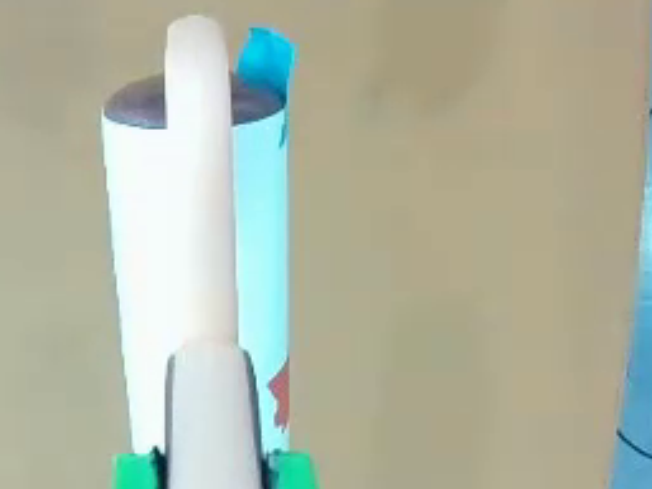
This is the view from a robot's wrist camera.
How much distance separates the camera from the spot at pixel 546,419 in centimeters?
43.6
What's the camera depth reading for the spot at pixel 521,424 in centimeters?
43.8
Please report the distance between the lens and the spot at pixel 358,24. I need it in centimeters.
39.6
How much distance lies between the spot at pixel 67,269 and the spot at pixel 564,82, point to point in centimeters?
25.1
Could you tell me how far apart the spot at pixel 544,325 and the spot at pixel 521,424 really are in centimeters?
5.2
